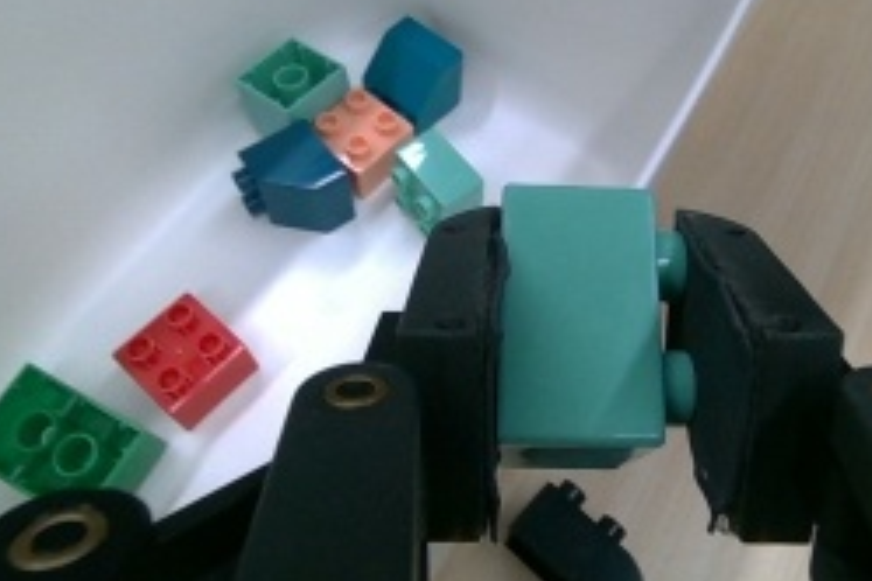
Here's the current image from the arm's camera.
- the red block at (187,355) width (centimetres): 3.1
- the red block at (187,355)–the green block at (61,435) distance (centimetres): 4.2
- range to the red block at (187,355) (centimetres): 25.2
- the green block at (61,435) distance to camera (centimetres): 23.3
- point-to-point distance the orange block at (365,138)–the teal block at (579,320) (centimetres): 22.8
